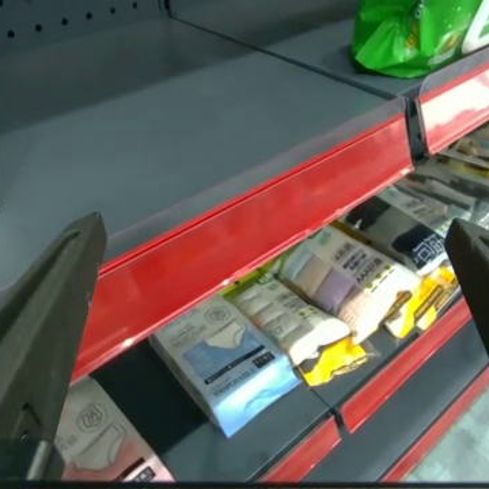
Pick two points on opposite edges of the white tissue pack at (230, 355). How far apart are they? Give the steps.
Real size ≈ 12.5 cm
Endpoints: (186, 389), (260, 332)
Apparent size = √((260 − 186)² + (389 − 332)²) = 93 px
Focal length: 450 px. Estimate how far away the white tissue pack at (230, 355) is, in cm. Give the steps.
Depth = focal length × real size ÷ apparent size = 450 × 12.5 ÷ 93 = 60.5 cm
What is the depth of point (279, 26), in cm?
43.3
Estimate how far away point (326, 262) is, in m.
0.692
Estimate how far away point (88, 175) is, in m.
0.249
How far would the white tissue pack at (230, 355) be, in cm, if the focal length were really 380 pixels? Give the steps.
Depth = focal length × real size ÷ apparent size = 380 × 12.5 ÷ 93 = 51.1 cm
